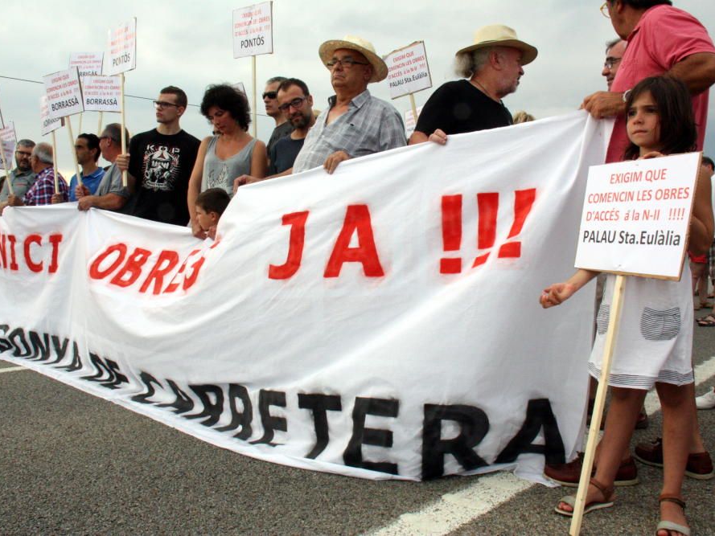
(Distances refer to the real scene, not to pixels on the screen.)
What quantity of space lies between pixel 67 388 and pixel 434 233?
2708 millimetres

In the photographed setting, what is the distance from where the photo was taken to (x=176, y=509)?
7.70 feet

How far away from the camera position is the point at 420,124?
3.33 meters

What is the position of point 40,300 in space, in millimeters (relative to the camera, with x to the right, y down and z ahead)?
(-2490, 253, 5215)

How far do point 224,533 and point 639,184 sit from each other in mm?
1729

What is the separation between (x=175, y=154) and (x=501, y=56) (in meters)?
2.84

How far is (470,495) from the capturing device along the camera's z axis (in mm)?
2429

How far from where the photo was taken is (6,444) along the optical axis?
123 inches

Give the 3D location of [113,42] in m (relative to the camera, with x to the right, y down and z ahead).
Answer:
(-2.11, -1.96, 5.76)

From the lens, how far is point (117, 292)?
436cm

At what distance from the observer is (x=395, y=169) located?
311cm

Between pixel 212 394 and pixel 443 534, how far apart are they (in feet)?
5.52

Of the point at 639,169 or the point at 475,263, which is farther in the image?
the point at 475,263

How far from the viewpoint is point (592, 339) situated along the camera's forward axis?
2.75 meters

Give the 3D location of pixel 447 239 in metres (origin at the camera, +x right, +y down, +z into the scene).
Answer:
(0.39, -0.12, 2.88)

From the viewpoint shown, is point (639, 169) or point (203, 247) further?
point (203, 247)

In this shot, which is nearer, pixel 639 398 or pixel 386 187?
pixel 639 398

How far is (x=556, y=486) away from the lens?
8.27 feet

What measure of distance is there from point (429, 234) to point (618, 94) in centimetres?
95

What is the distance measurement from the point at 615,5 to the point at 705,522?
6.80 ft

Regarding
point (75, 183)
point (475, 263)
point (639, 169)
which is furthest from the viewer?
point (75, 183)

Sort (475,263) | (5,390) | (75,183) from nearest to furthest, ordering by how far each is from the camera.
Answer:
(475,263), (5,390), (75,183)

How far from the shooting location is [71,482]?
2619mm
